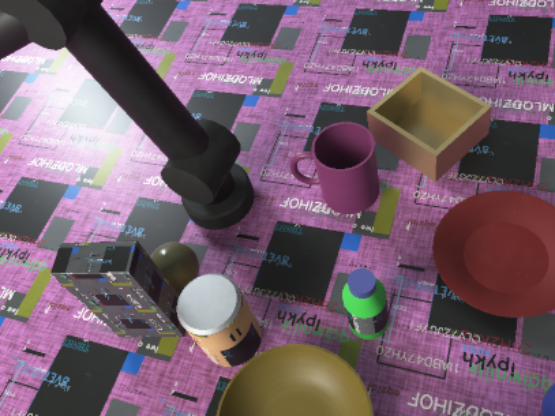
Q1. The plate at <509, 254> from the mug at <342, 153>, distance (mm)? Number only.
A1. 253

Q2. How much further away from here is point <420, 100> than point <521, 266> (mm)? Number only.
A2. 179

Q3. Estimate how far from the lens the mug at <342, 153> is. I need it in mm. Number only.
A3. 822

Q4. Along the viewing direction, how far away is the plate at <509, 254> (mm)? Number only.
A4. 727

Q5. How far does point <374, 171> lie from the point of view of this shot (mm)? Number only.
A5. 765

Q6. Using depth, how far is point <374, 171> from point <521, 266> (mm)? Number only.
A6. 213

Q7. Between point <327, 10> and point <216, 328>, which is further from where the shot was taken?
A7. point <327, 10>

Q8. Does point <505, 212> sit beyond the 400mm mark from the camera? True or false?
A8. true

